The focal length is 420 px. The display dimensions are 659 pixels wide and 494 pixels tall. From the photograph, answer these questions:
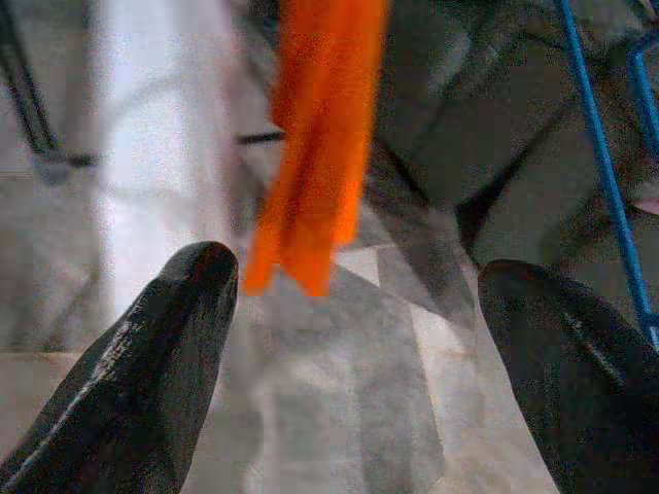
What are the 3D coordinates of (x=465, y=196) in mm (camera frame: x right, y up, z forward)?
(287, 110, 904)

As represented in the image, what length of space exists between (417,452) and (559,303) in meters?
0.758

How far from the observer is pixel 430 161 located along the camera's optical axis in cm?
93.9

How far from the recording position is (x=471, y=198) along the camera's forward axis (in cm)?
90.8

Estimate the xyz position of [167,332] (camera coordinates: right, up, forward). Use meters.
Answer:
(-0.025, -0.013, 0.062)

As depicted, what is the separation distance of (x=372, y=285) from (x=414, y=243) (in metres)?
0.166

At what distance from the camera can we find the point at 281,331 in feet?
2.512

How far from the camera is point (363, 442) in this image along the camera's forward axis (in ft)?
2.339

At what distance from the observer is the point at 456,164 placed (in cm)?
88.8

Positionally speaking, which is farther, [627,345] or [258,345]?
[258,345]

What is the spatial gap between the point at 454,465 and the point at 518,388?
779mm

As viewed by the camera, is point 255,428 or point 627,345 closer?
point 627,345

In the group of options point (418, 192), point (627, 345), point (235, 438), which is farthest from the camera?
point (418, 192)

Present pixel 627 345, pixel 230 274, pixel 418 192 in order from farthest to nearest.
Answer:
pixel 418 192 → pixel 230 274 → pixel 627 345

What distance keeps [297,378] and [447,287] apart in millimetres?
395

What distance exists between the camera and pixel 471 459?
2.495 feet

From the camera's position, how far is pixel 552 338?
0.071m

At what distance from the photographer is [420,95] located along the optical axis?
0.855 meters

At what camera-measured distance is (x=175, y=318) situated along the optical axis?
64 mm

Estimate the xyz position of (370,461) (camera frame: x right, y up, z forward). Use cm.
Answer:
(6.2, -36.1, 70.1)

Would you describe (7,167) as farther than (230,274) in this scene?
Yes

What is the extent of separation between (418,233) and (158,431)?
0.952m

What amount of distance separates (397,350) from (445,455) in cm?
20.0
